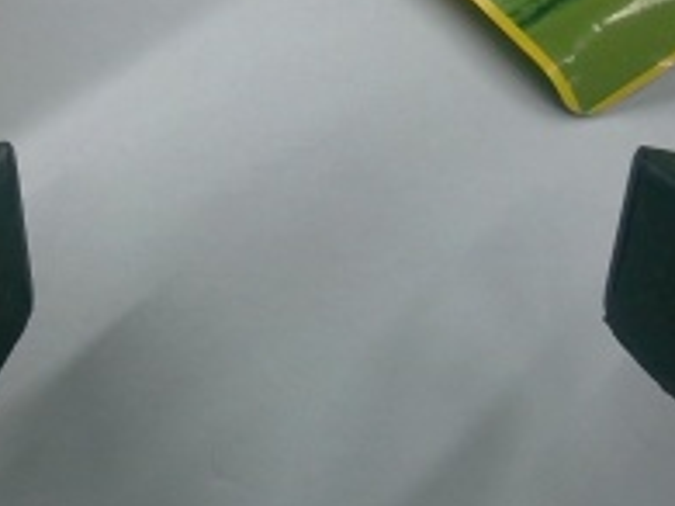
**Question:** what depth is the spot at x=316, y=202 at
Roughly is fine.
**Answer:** The depth is 12cm.

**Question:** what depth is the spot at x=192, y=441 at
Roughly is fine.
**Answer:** The depth is 10cm.

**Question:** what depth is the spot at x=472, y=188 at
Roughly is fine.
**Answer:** The depth is 13cm.

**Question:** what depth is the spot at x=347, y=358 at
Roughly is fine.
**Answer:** The depth is 11cm.

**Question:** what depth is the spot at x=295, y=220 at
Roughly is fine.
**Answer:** The depth is 12cm.

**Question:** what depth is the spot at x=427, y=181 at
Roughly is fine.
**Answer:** The depth is 13cm.

